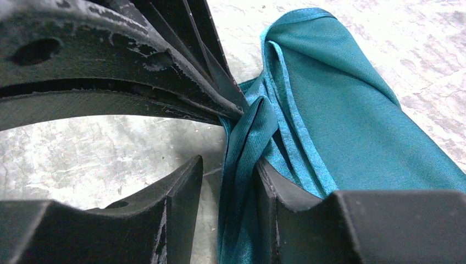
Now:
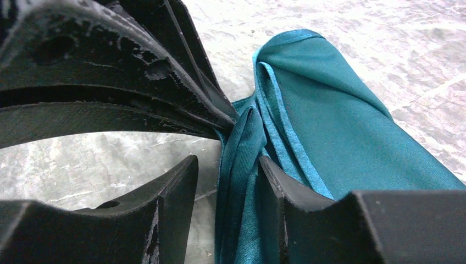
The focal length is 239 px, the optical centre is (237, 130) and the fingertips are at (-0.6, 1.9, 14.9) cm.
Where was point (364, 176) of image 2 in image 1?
[367, 163]
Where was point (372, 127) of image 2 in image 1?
[378, 114]
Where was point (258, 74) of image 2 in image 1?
[265, 54]
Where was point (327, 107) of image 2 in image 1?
[334, 91]
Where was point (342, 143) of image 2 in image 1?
[346, 128]
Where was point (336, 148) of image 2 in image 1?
[341, 134]
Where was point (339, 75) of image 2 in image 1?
[349, 59]
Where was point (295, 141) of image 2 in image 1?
[301, 125]
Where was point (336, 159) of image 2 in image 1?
[339, 145]
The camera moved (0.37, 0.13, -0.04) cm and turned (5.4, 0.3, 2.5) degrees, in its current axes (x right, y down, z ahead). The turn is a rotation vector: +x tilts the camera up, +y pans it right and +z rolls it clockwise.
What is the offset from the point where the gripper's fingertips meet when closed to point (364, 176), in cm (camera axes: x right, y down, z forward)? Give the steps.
In image 1: (367, 163)
Lens distortion: small
Corrected for the turn = (367, 163) rotated by (-5.4, -0.3, -2.5) degrees = (369, 180)
Shift in x = 369 − 364 = 5 px, too small to triangulate
Estimated depth ≈ 14.5 cm
Right of the camera = (x − centre x) × depth ÷ focal length = (364 − 237) × 14.5 ÷ 239 = 7.7 cm
Down from the camera = (y − centre y) × depth ÷ focal length = (176 − 130) × 14.5 ÷ 239 = 2.8 cm
Offset = (right, down, depth) − fingertips = (7.7, 2.8, 14.5) − (-0.6, 1.9, 14.9) = (8.3, 0.9, -0.4) cm
Between the fingers? no
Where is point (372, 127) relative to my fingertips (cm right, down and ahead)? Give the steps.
In image 1: (378, 114)
Lens distortion: small
Corrected for the turn = (378, 114) rotated by (-5.4, -0.3, -2.5) degrees = (376, 130)
Shift in x = 376 − 372 = 4 px, too small to triangulate
Estimated depth ≈ 15.6 cm
Right of the camera = (x − centre x) × depth ÷ focal length = (372 − 237) × 15.6 ÷ 239 = 8.8 cm
Down from the camera = (y − centre y) × depth ÷ focal length = (127 − 130) × 15.6 ÷ 239 = -0.2 cm
Offset = (right, down, depth) − fingertips = (8.8, -0.2, 15.6) − (-0.6, 1.9, 14.9) = (9.4, -2.1, 0.7) cm
Between the fingers? no
